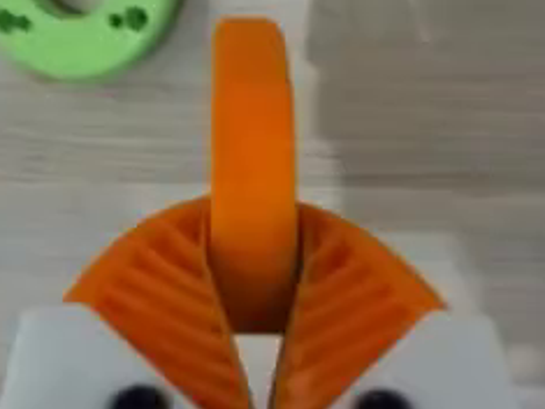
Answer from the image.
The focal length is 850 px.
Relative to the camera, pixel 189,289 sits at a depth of 17 centimetres.
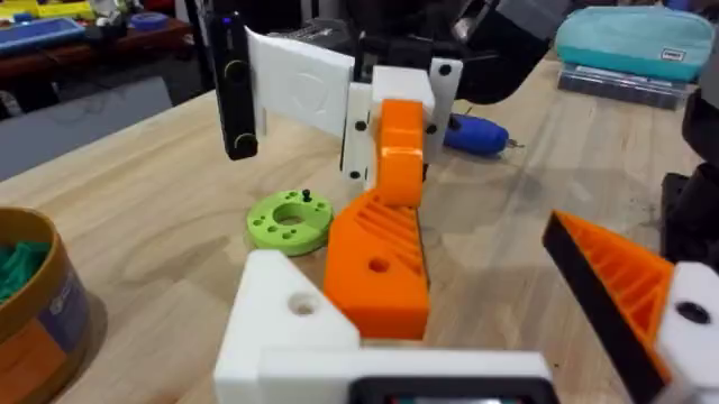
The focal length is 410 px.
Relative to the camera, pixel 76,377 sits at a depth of 30 centimetres.
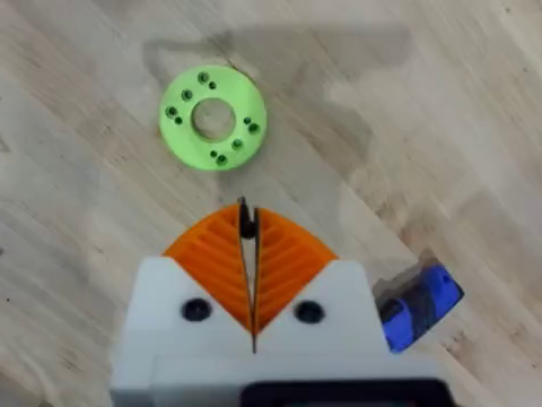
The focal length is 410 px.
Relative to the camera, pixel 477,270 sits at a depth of 44 centimetres.
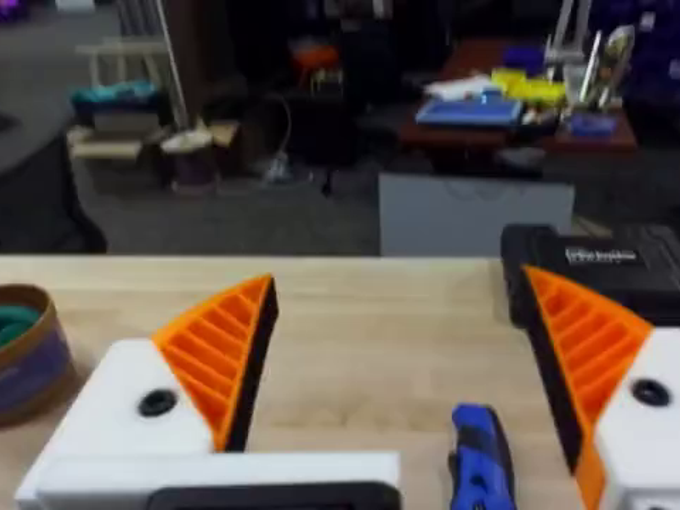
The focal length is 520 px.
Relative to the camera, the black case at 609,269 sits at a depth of 59 centimetres.
